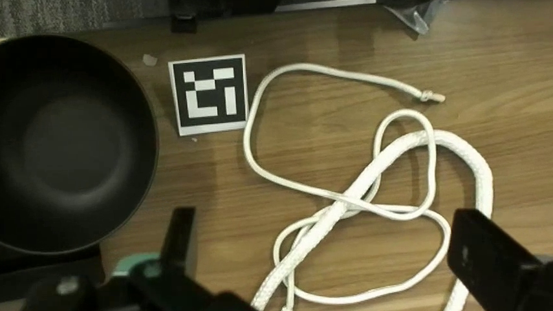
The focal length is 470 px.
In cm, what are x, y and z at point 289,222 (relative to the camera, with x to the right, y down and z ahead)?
(1.2, 6.4, 45.7)

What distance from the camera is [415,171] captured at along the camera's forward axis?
47.2 centimetres

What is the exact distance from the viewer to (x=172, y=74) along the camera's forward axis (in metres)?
0.414

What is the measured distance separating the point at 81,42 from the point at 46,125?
10.7 cm

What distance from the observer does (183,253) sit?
125 millimetres

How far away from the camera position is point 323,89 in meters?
0.454

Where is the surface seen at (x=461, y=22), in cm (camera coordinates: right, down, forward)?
(17.3, -12.5, 46.7)

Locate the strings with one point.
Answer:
[346, 201]

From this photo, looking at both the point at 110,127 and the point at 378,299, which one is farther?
the point at 378,299

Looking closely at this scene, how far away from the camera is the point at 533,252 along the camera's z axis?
0.489m

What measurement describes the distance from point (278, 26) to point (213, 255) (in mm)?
224

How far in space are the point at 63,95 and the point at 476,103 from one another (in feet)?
1.269

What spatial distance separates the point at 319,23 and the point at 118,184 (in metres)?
0.238

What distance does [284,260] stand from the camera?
17.54 inches

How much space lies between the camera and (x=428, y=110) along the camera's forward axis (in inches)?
18.43

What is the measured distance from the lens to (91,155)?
0.420 m

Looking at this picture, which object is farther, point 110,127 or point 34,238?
point 110,127

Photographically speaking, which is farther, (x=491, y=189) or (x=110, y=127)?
(x=491, y=189)
